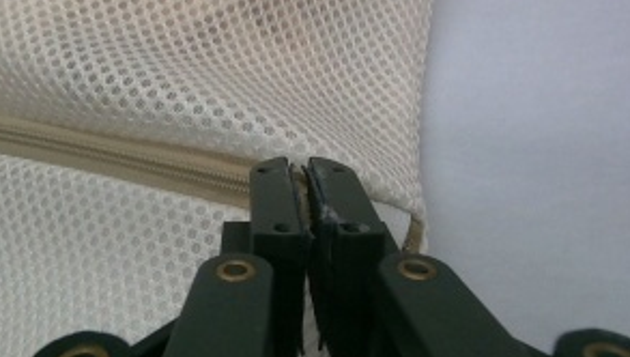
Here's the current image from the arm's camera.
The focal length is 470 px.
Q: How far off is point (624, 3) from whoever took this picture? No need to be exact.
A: Approximately 0.17 m.
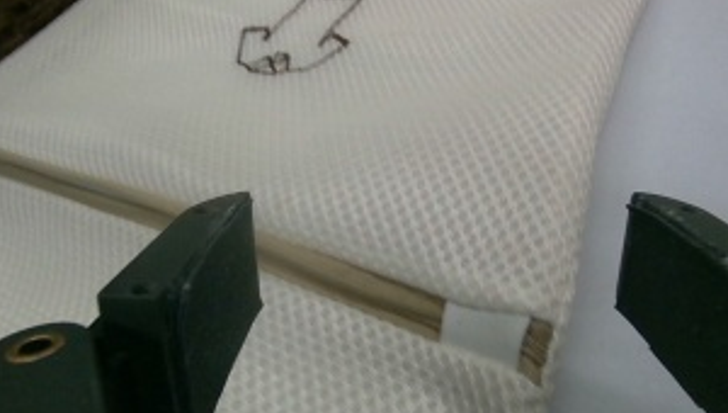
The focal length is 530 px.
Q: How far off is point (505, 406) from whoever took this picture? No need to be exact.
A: Approximately 0.11 m.
